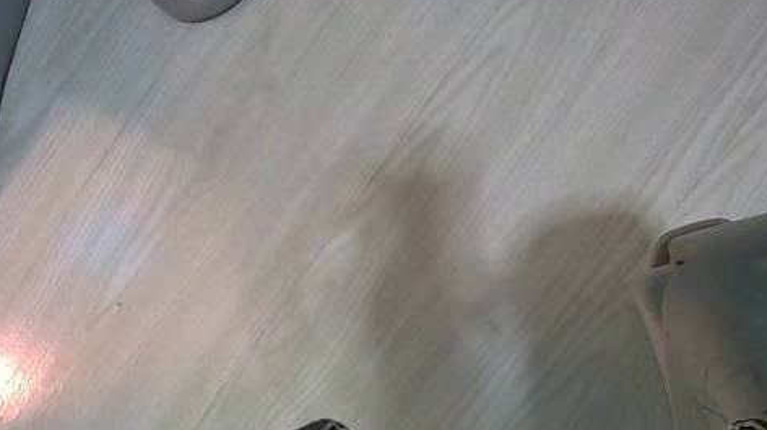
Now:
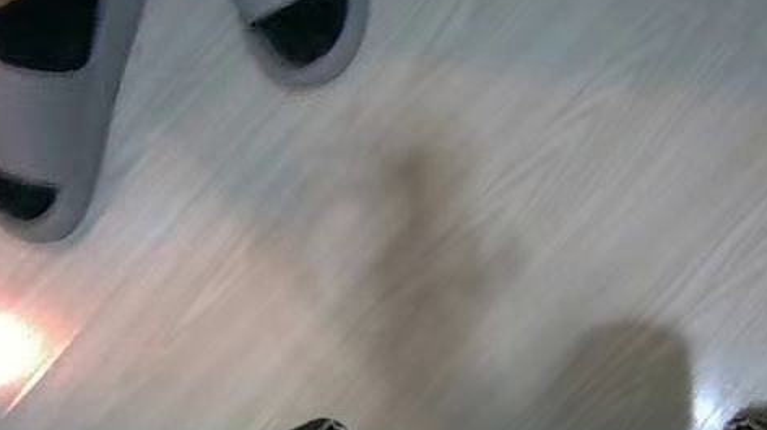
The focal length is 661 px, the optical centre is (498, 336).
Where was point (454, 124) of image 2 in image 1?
[380, 34]
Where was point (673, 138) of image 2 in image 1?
[632, 14]
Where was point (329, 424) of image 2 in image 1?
on the gripper
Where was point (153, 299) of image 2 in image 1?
[71, 278]
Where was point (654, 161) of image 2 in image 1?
[613, 44]
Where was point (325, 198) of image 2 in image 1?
[247, 139]
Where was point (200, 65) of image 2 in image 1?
[90, 7]
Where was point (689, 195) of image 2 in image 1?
[659, 77]
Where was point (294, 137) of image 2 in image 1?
[204, 74]
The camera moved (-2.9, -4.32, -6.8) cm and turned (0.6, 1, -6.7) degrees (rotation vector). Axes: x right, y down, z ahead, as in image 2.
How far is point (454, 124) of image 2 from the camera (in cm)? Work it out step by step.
Same point in image 1: (380, 34)
Lens distortion: small
Without the rotation = (380, 34) rotated by (-0.6, -1, 6.7) degrees = (404, 29)
Shift in y = 29 - 124 = -95 px
Pixels from centre = 29 - 336 = -307 px
Depth = (focal length · move down - pixels from centre · move ahead) / shift = (661 · (-4.32) - (-307) · (-6.8)) / (-95) = (-2855.52 - 2087.6) / (-95) = -4943.12 / (-95) = 52.0 cm
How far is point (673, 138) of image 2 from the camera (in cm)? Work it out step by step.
Same point in image 1: (632, 14)
Lens distortion: small
Without the rotation = (632, 14) rotated by (-0.6, -1, 6.7) degrees = (655, 41)
Shift in y = 41 - 138 = -97 px
Pixels from centre = 41 - 336 = -295 px
Depth = (focal length · move down - pixels from centre · move ahead) / shift = (661 · (-4.32) - (-295) · (-6.8)) / (-97) = (-2855.52 - 2006) / (-97) = -4861.52 / (-97) = 50.1 cm
